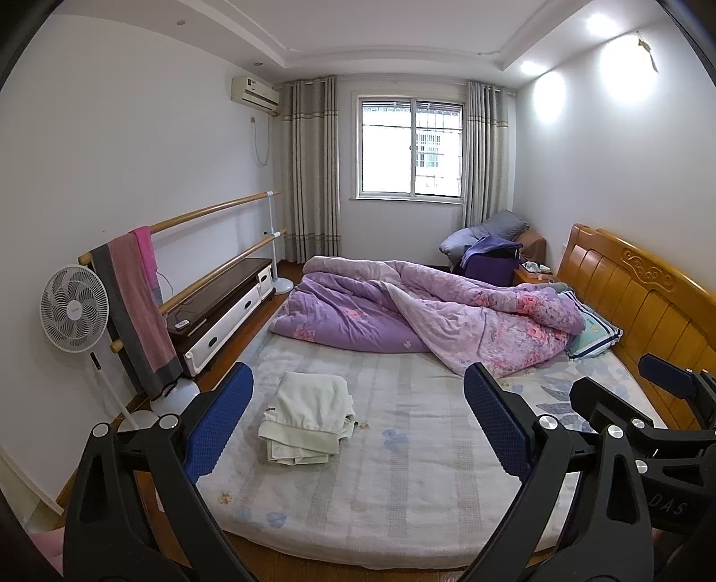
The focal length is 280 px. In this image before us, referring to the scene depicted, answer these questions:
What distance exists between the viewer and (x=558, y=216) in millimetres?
2027

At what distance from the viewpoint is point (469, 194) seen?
312.6 centimetres

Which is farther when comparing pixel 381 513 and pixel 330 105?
pixel 330 105

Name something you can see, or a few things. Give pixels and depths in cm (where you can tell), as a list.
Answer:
- fan [76, 309]
- low cabinet [224, 309]: 199.1 cm
- white garment [309, 417]: 76.0 cm
- wooden headboard [649, 287]
- pillow [595, 331]
- bed [403, 484]: 65.1 cm

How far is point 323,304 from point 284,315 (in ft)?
0.725

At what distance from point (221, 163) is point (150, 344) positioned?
1850mm

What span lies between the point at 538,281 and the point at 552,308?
116.1cm

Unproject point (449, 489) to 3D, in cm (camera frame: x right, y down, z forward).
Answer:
(26.2, 59.7, 61.2)

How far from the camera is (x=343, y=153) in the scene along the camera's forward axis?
3.238 m

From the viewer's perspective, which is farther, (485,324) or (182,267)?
(182,267)

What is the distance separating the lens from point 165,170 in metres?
1.523

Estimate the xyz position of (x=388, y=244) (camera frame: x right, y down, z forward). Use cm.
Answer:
(36.6, -55.1, 354.3)

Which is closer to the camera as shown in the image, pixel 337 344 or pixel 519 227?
pixel 337 344

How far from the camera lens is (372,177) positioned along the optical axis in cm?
344.7

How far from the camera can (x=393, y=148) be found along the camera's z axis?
3.244 metres

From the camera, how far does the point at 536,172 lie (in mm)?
2394

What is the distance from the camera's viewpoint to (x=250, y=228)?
9.766ft

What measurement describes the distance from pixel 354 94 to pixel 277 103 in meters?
0.997
